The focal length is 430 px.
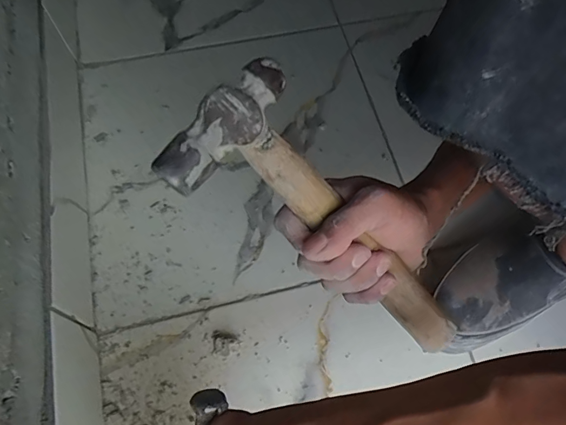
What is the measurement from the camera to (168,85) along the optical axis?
0.67 meters

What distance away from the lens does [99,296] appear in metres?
0.52

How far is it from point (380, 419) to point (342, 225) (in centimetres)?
11.7

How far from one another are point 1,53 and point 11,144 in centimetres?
9.6

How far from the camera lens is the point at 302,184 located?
0.28 meters

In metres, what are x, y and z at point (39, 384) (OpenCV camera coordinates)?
(-0.190, 0.137, 0.360)

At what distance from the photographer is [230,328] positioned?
0.49m

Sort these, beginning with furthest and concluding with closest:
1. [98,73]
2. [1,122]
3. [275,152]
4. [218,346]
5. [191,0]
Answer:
1. [191,0]
2. [98,73]
3. [218,346]
4. [1,122]
5. [275,152]

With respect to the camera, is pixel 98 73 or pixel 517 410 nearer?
pixel 517 410

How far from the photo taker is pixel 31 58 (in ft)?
1.72

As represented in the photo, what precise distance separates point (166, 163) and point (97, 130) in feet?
1.39

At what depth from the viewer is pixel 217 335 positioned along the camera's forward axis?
482mm

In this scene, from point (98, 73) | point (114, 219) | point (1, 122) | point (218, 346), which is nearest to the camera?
point (1, 122)

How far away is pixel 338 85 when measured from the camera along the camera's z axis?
2.112 ft

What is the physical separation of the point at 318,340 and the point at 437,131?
35.7 centimetres

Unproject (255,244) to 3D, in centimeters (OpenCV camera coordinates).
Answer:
(-3.1, 3.9, 53.3)

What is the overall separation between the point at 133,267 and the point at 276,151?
1.064 ft

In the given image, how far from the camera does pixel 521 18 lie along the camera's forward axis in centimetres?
12.9

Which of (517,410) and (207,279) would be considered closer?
(517,410)

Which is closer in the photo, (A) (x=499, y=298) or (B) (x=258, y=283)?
(A) (x=499, y=298)

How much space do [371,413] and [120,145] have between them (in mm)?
504

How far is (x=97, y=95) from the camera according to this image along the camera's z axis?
66.1 cm

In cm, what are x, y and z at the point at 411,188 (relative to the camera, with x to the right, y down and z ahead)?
(10.1, -1.8, 33.2)
